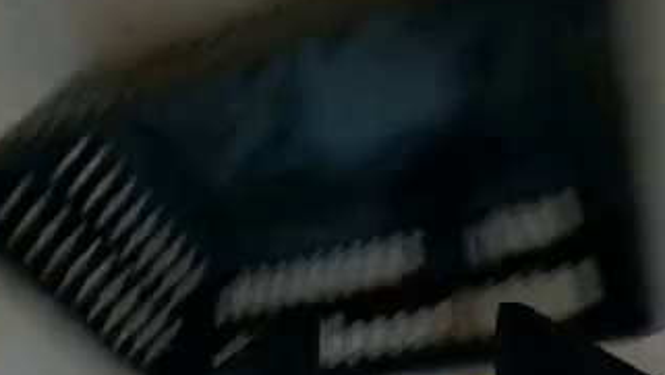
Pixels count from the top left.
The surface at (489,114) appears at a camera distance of 18.3 cm.
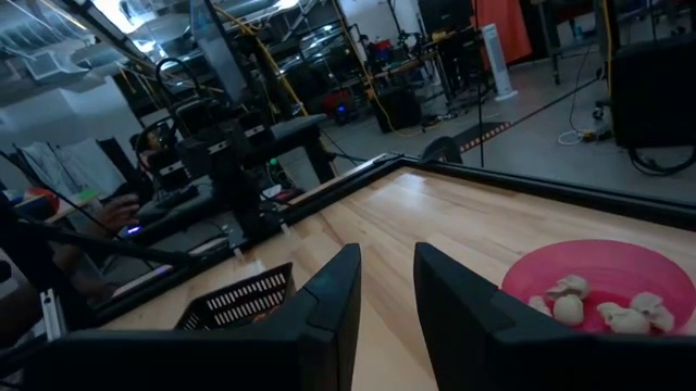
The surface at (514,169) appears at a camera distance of 245.6 cm.
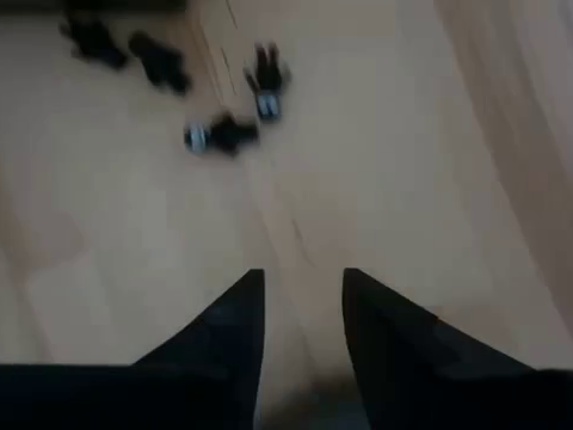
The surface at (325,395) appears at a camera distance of 18.7 cm.
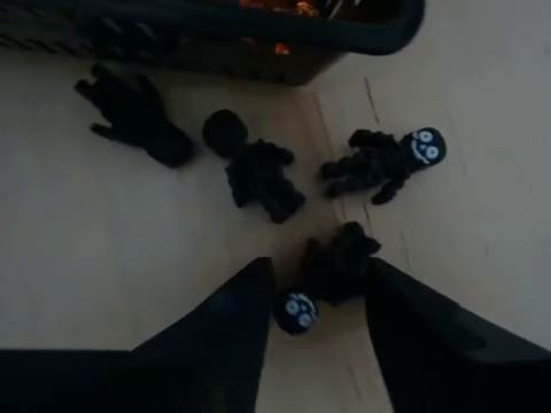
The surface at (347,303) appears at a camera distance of 9.7 cm.
